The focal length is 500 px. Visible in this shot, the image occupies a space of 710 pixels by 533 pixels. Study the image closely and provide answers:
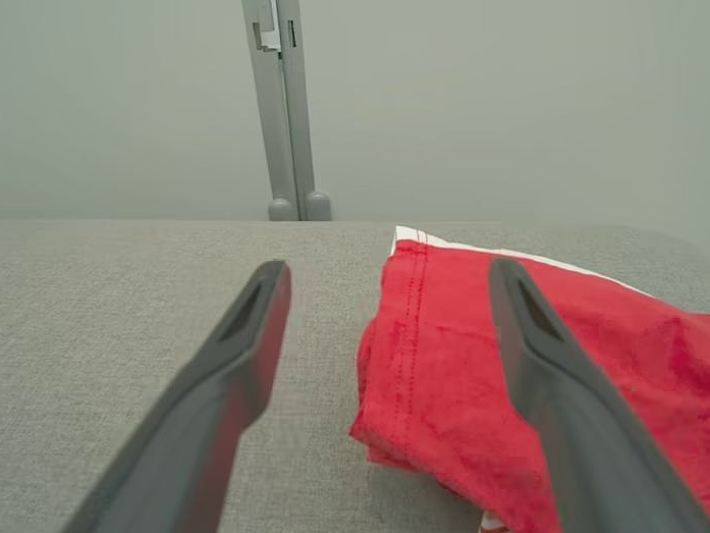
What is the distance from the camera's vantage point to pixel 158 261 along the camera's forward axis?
0.40 metres

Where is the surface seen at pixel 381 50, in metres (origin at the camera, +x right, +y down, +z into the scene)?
(0.036, -0.287, 0.651)

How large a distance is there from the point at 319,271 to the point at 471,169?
43.8 centimetres

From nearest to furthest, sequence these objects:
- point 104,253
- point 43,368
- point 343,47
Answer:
point 43,368 < point 104,253 < point 343,47

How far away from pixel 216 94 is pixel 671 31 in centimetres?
60.3

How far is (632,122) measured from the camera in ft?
2.21

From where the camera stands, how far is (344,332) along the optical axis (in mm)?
316

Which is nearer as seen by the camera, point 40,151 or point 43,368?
point 43,368

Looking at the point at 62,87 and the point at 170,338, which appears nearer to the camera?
the point at 170,338

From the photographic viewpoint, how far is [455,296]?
222mm

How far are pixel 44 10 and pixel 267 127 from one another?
0.32m

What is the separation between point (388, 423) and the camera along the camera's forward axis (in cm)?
18.4

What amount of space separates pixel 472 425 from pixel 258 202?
64.2 centimetres

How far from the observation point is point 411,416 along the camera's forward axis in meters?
0.18

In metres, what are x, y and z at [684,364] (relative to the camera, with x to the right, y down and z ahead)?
(0.127, 0.038, 0.192)

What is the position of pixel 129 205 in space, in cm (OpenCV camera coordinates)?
(-35.1, -9.6, 79.2)

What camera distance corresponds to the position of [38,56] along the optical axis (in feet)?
2.21

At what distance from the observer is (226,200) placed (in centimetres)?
77.6

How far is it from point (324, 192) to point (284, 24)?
0.803 feet

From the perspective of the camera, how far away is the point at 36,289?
1.222 ft

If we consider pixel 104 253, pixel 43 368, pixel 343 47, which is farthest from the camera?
pixel 343 47

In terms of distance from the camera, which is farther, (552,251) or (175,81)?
(175,81)

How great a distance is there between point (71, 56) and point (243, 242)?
469 mm
